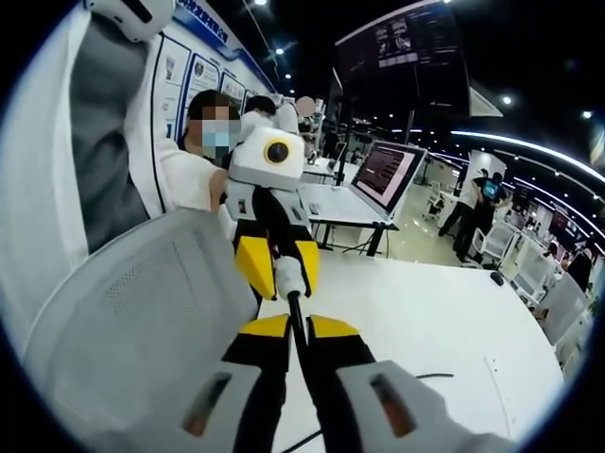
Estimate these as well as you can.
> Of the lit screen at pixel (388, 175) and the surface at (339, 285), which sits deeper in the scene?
The lit screen at pixel (388, 175)
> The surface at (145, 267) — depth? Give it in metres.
0.172 m
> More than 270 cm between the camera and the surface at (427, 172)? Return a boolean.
True
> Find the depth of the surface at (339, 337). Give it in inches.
3.2 in
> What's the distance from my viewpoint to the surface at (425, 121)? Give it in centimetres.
378.2 cm
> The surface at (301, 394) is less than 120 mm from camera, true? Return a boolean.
False
